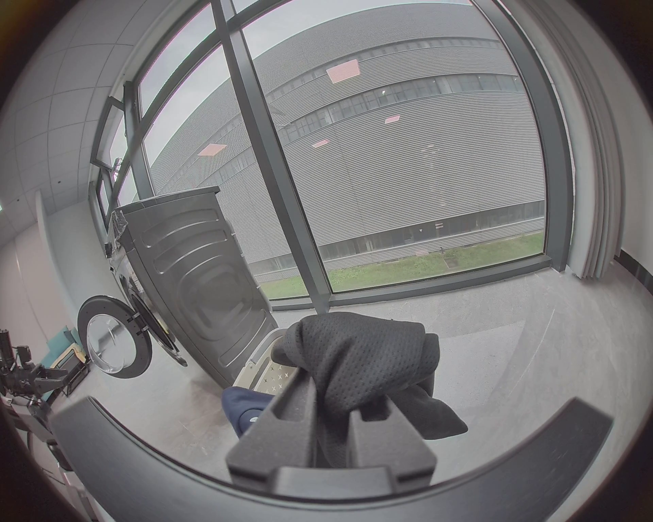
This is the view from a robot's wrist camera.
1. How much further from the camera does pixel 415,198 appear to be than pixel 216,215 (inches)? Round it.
8 inches
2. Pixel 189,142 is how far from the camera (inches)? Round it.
35 inches
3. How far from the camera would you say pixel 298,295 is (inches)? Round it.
50 inches
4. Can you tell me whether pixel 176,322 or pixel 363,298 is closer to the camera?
pixel 176,322
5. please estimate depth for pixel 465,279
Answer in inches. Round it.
33 inches
